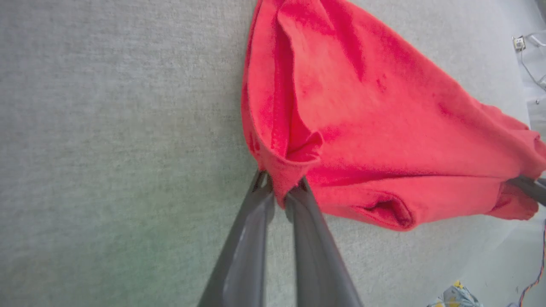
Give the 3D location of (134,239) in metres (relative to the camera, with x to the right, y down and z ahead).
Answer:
(-0.067, 0.046, 0.099)

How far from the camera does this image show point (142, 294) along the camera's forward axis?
101 mm

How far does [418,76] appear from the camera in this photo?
0.578ft

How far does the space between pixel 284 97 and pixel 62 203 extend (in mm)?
122

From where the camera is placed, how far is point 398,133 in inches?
6.57

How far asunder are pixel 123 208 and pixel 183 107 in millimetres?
57

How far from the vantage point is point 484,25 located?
0.279 metres

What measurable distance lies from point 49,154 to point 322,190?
140 mm

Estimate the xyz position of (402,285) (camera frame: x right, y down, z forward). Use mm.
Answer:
(122, 130, 186)

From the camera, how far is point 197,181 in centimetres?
11.1

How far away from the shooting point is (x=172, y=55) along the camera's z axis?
4.32 inches

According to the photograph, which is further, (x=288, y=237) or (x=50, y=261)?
(x=288, y=237)

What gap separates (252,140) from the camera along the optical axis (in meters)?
0.120

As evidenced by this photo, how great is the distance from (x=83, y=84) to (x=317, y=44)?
135 mm

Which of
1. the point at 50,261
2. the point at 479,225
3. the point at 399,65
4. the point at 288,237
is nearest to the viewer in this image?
the point at 50,261

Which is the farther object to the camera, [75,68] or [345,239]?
[345,239]

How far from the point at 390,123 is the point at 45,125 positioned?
211 millimetres

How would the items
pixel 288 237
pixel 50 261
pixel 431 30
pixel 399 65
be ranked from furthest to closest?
pixel 431 30, pixel 399 65, pixel 288 237, pixel 50 261

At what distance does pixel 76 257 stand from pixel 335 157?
147 mm

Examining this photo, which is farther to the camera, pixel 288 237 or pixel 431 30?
pixel 431 30

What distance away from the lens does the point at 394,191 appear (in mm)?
146

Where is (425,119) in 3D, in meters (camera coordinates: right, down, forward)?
(0.135, -0.023, 0.179)

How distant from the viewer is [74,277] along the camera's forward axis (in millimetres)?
90
